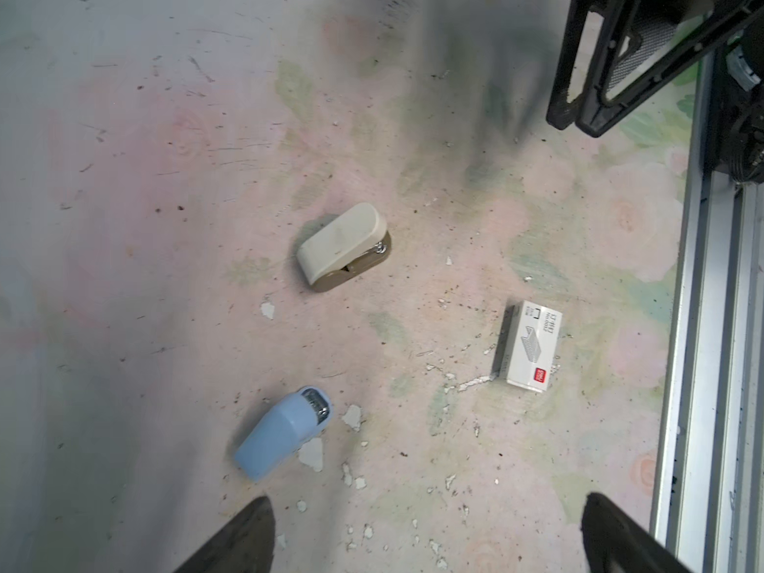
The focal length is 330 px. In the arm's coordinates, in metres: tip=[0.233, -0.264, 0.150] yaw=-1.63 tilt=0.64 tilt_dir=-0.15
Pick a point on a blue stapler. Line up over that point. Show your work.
Blue stapler: pixel (284, 435)
Where the gripper would land: (408, 431)
Gap right in the image ~ -0.072 m
Gap up in the image ~ 0.005 m
Image right, in the arm's axes = (cos(yaw), sin(yaw)) = (cos(-1.63), sin(-1.63)) = (-0.059, -0.998)
Image up, in the arm's axes = (-sin(yaw), cos(yaw)) = (0.998, -0.059)
Move = gap right * image right + gap up * image up = -0.072 * (-0.059, -0.998) + 0.005 * (0.998, -0.059) = (0.009, 0.072) m
Goal = tip + move = (0.233, -0.264) + (0.009, 0.072) = (0.242, -0.192) m
Distance to move = sqrt(0.009**2 + 0.072**2) = 0.073 m
Lined up to begin with (within 0.02 m)? 0.073 >= 0.02, so no
